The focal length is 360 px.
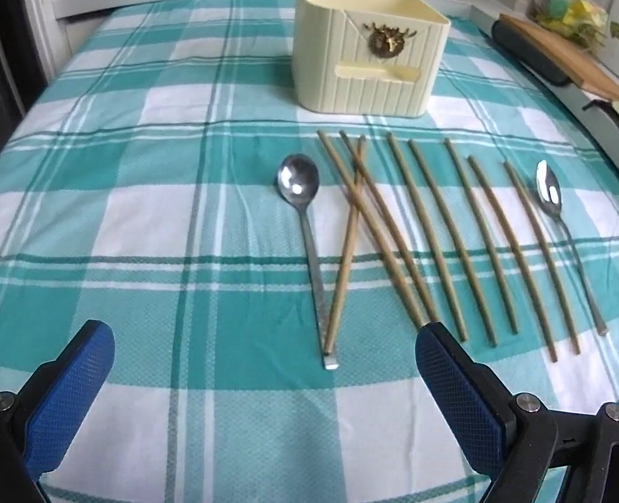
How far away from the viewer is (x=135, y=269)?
0.779ft

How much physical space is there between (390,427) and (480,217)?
0.668 feet

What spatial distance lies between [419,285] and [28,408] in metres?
0.245

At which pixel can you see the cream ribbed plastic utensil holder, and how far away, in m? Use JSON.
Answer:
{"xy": [368, 63], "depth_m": 0.331}

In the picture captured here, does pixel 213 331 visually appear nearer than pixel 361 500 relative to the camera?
No

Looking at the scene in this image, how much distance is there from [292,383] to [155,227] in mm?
156

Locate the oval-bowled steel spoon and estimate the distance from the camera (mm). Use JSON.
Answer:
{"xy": [547, 189], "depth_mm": 324}

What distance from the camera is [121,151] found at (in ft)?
1.007

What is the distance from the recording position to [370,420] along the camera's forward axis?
0.197 m

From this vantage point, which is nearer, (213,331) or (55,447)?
(55,447)

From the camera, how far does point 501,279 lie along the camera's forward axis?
10.52 inches

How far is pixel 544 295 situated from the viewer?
0.266 metres

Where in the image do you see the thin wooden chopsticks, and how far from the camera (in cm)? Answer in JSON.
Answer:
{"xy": [432, 237], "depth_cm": 28.3}

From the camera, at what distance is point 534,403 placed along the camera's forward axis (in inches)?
2.84

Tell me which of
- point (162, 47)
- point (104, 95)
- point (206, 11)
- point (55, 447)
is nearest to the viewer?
point (55, 447)

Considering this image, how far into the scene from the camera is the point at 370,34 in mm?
302

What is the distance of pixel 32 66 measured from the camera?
22.41 inches

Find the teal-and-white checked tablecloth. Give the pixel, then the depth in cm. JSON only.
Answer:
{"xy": [126, 197], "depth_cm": 27.5}

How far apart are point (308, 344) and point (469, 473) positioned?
137mm

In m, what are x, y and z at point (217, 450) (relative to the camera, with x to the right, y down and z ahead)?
(-0.047, 0.112, 0.176)

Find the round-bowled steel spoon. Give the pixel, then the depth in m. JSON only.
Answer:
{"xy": [305, 233], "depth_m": 0.275}

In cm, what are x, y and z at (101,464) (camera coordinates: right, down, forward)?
(-11.2, 12.6, 15.5)
